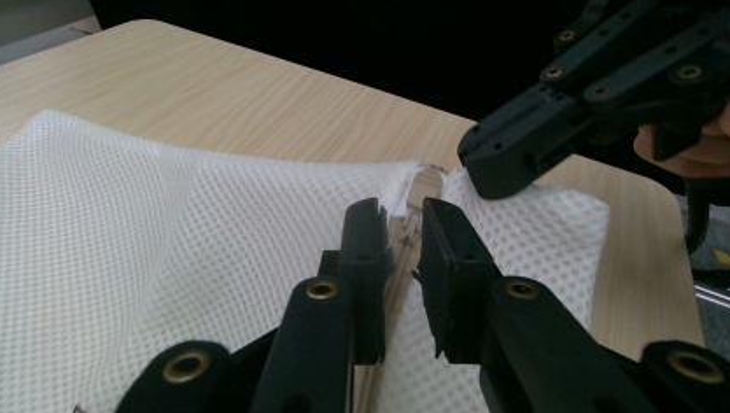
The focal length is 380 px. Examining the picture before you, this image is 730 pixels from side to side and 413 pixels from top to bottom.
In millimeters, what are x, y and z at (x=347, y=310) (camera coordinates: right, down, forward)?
(-3, 18, 65)

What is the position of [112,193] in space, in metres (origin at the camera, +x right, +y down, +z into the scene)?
(-0.167, -0.009, 0.250)

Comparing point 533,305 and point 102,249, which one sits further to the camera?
point 102,249

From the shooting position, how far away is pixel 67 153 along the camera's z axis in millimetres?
272

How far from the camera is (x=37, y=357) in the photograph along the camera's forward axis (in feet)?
0.580

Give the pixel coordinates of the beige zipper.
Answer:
(405, 249)

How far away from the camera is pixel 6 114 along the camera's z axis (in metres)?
0.307

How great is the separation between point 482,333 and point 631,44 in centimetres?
12.5

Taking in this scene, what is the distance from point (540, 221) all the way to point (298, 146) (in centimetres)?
22.0

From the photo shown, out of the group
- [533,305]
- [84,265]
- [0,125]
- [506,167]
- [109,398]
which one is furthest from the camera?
[0,125]

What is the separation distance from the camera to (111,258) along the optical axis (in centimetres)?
21.7

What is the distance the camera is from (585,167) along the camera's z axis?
323 millimetres

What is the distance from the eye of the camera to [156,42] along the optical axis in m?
0.419

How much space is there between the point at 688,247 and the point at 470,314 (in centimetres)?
28.6

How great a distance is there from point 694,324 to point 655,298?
22 millimetres

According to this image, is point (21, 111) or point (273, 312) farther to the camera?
point (21, 111)

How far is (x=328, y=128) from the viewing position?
0.334 meters

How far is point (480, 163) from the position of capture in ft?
0.427
